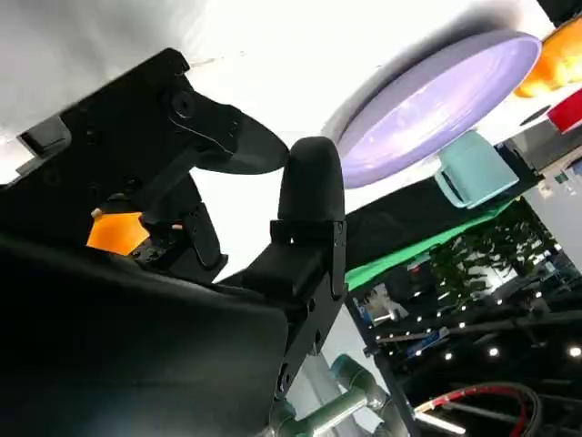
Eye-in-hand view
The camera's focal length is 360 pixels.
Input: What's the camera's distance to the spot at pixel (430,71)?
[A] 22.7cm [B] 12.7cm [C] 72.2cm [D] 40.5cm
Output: A
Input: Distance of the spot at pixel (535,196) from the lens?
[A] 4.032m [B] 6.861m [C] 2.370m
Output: C
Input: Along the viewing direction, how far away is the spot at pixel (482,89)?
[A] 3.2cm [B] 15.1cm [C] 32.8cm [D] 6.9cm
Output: C
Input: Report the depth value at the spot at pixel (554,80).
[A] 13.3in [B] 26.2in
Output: A
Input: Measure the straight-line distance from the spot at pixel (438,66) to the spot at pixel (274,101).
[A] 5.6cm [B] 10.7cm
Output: B
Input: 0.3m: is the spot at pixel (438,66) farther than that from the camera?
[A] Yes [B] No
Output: B
